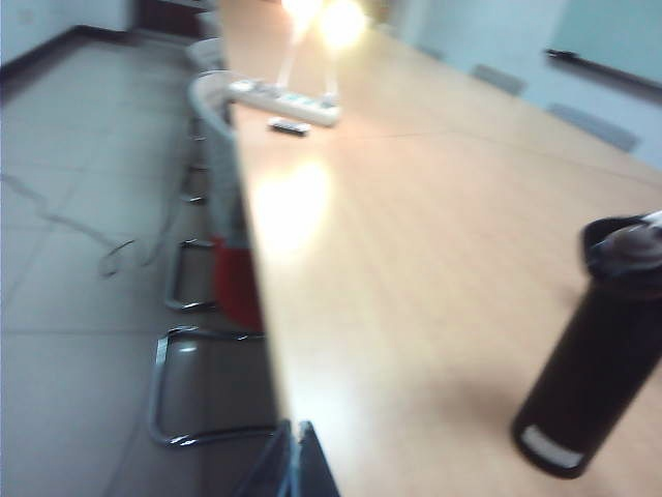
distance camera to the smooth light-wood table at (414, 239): 0.701 meters
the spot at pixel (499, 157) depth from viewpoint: 1.252 meters
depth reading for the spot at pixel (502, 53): 4.174 meters
